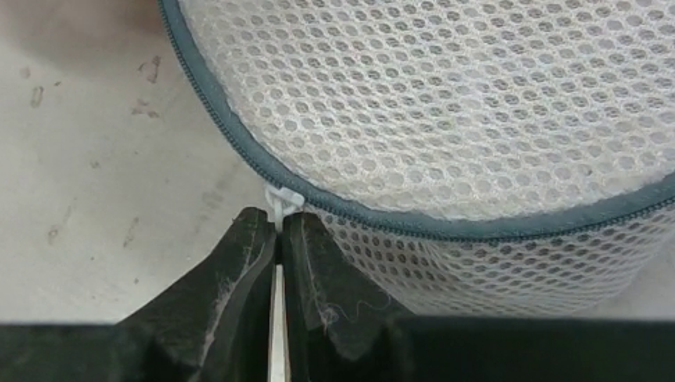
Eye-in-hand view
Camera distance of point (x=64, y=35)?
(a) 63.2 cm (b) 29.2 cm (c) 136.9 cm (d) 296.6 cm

(b)

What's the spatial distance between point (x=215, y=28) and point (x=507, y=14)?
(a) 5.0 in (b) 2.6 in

(b)

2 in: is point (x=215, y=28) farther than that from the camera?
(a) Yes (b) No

(a)

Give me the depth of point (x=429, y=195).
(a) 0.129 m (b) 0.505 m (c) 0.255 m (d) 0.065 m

(a)

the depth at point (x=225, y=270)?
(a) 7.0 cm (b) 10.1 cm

(b)

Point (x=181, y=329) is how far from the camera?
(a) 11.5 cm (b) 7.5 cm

(b)

